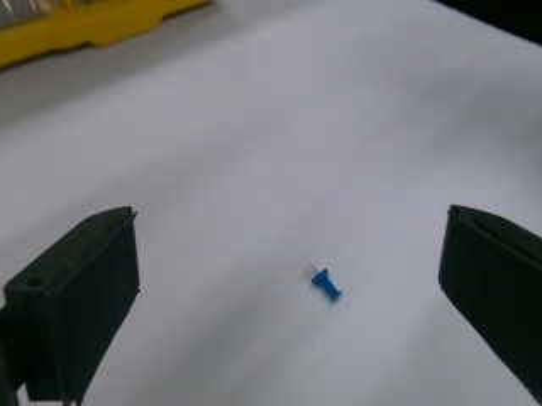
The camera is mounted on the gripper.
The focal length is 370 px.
### Check the photo: how much farther is the point at (126,361) than the point at (508,315)?
Subtracting the depth of the point at (508,315) from that of the point at (126,361) gives 6.2 cm.

### The point at (126,361) is how far from the point at (41,24)?
Going straight from the point at (41,24) to the point at (126,361) covers 21.4 cm.

### How far does the camera sit from the point at (436,286)?
The range from the camera to the point at (436,286) is 17.8 cm.

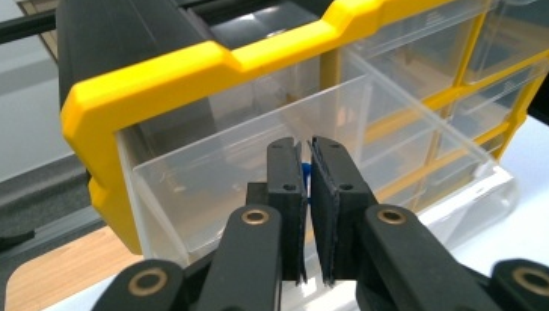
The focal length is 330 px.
### Check the photo: how much farther is the point at (291,74) than the point at (145,103)?
Subtracting the depth of the point at (145,103) from that of the point at (291,74) gives 5.2 cm.

### The point at (337,2) is how far from the point at (110,277)?
Going straight from the point at (110,277) to the point at (337,2) covers 41.2 cm.

### How far does the camera sit from the point at (337,2)?
The range from the camera to the point at (337,2) is 16.2 cm.

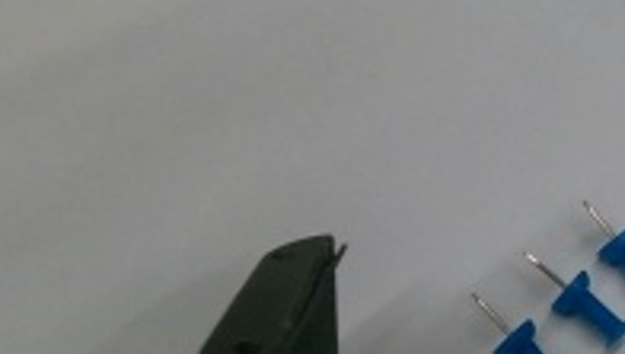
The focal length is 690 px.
### The point at (17,68) is how far from the point at (349,135)?
Going straight from the point at (349,135) to the point at (17,68) covers 7.2 cm.

### How far does the camera sit from the point at (52,202)?
The range from the camera to the point at (52,202) is 14.0 cm.

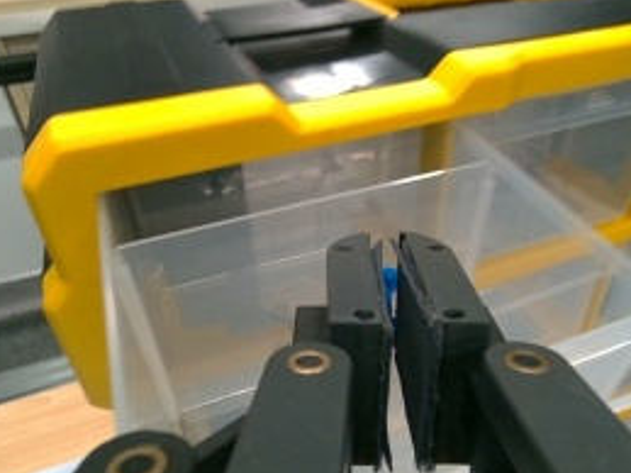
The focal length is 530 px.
### The point at (500,15) is how far from the point at (303,281)?
Going straight from the point at (303,281) to the point at (500,15) covers 14.3 cm.

### How far does the camera sit from the point at (430,215)?
The range from the camera to the point at (430,215) is 16.9 cm.

